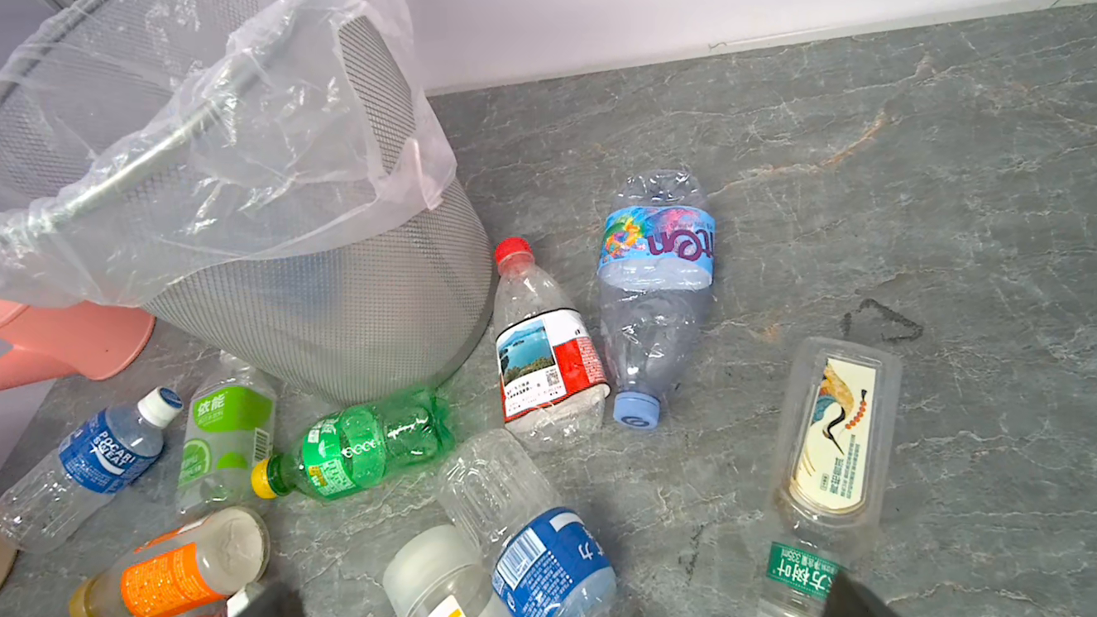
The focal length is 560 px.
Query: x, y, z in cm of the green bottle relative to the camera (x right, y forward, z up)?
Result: (-14.5, 40.5, -9.7)
